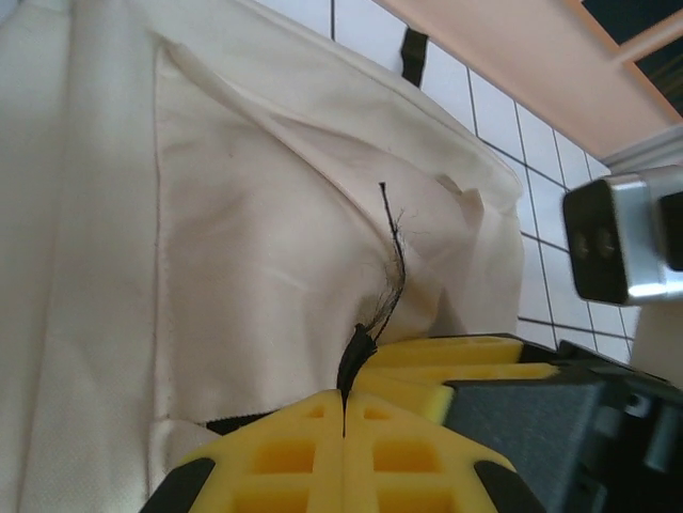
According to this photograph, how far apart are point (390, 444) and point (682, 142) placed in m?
0.847

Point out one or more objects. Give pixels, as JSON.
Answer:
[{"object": "cream fabric", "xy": [245, 214]}]

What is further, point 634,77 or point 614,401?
point 634,77

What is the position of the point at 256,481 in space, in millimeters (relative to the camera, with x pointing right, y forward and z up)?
(-12, 60, -32)

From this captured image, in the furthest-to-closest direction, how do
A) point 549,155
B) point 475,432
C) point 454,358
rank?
point 549,155, point 454,358, point 475,432

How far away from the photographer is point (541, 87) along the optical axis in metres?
0.582

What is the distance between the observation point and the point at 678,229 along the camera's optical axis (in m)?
0.118

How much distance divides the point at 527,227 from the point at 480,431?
43.1 centimetres

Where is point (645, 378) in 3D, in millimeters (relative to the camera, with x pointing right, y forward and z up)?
(79, 107, -31)

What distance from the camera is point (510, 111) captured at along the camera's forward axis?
1.778 feet

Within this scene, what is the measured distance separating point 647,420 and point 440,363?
0.200 ft

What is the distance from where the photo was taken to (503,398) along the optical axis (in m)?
0.104

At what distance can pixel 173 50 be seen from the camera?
0.620ft

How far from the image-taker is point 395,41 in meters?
0.420

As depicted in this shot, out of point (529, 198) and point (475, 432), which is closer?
point (475, 432)

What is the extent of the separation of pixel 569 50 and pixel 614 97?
0.141 meters

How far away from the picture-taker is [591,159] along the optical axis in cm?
68.1

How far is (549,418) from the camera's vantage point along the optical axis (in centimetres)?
10.3
